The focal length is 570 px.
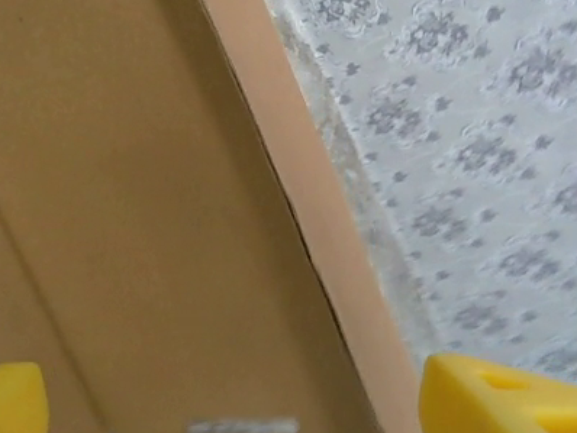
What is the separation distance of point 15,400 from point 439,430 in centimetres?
6.5

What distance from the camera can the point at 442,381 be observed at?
0.296 ft

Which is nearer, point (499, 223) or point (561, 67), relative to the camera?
point (561, 67)

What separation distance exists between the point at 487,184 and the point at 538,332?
16.6cm

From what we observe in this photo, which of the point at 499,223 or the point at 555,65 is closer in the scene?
the point at 555,65

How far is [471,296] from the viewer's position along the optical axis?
23.70 inches

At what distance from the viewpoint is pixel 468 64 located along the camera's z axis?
48.4 centimetres

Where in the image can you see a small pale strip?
(242, 427)

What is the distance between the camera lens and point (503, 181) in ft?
1.724

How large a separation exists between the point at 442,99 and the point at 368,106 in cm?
6.8

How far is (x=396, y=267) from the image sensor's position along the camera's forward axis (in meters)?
0.561

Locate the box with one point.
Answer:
(51, 144)

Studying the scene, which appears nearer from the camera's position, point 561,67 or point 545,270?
point 561,67

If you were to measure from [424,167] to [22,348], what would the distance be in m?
0.407

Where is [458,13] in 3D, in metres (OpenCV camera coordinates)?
(0.138, -0.166, 0.466)

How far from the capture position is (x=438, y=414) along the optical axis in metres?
0.093

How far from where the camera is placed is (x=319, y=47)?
0.528 metres

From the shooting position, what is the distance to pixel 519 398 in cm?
8.0

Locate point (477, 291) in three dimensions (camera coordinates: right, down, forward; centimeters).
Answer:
(18.7, 7.4, 59.6)
